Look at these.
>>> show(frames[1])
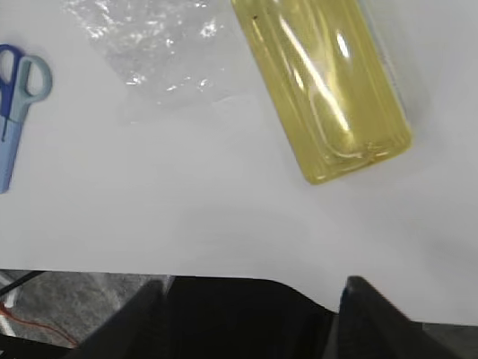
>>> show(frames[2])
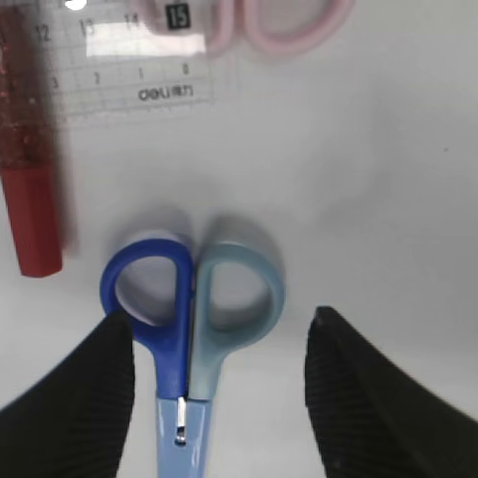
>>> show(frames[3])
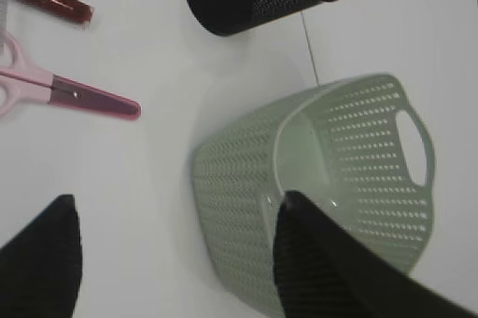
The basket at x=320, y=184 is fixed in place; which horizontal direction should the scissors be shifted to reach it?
right
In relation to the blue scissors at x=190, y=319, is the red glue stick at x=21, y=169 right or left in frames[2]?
left
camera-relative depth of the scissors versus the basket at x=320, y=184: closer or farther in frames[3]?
closer
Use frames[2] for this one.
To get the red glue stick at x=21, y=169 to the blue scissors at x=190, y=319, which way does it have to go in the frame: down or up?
down
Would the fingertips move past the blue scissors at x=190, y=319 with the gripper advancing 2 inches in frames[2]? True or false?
true
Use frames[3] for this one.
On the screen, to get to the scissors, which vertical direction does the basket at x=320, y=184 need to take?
up
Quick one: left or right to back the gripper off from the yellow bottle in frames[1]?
left
